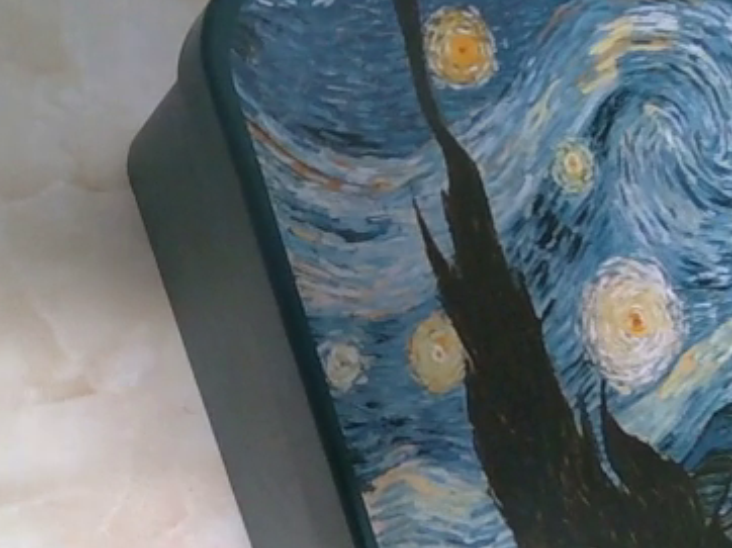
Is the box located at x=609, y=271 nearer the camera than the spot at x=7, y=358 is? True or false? true
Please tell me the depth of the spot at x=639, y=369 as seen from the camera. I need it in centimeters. About 13.8 cm from the camera.
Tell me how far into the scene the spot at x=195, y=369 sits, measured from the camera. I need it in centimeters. It's roughly 17.5 cm from the lens.
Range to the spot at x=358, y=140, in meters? That's 0.117 m.
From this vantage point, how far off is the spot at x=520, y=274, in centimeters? 12.8 cm, roughly.
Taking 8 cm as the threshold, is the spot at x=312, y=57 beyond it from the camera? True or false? true
